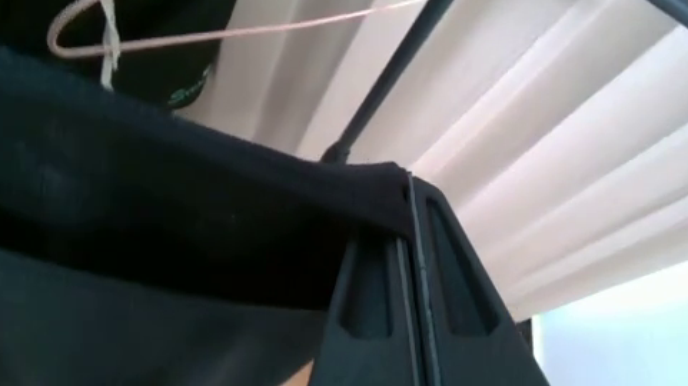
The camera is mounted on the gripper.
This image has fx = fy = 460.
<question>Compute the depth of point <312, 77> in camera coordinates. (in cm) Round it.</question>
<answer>86 cm from the camera.</answer>
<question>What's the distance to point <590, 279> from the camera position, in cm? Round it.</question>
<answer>It's about 128 cm away.</answer>
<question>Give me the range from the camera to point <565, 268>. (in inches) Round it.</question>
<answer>It's about 50 in away.</answer>
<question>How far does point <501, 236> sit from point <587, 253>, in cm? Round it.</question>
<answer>Somewhere around 24 cm.</answer>
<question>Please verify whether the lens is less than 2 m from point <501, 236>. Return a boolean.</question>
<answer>true</answer>
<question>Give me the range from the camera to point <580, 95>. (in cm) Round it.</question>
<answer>77 cm from the camera.</answer>
